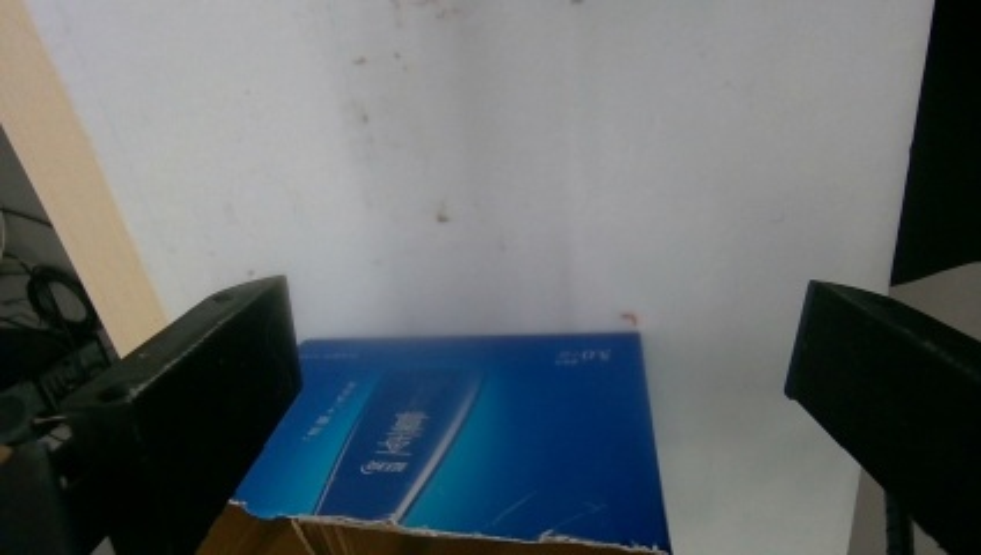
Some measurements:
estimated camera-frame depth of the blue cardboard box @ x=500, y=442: 24.3 cm
